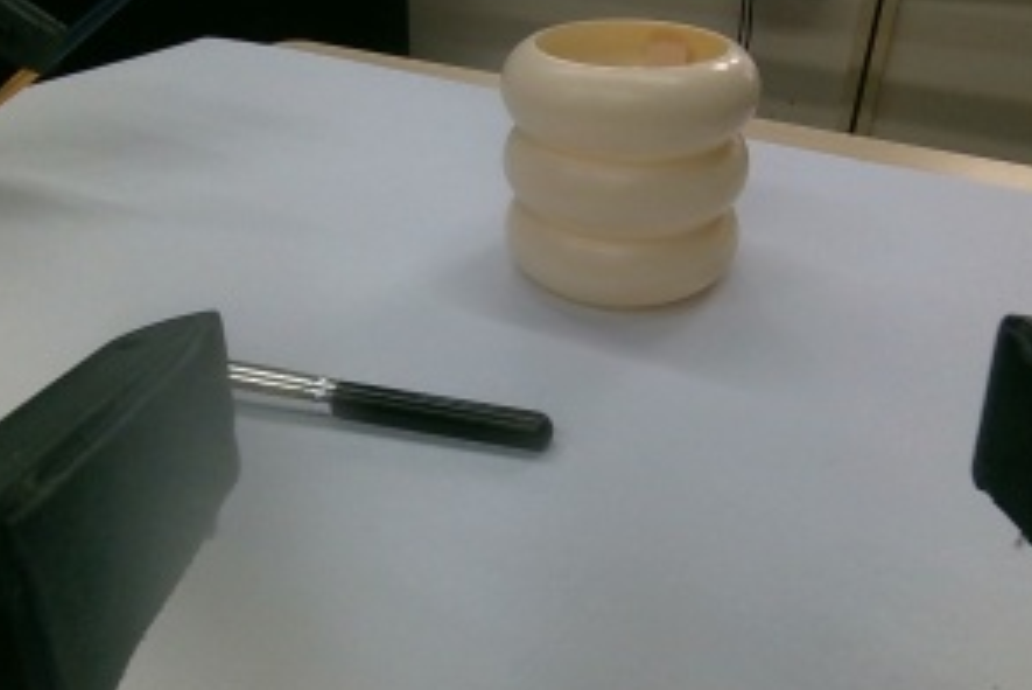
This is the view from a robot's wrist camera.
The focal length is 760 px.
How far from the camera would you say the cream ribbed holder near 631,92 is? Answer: about 26.6 centimetres
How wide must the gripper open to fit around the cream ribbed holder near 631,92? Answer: about 9.6 centimetres
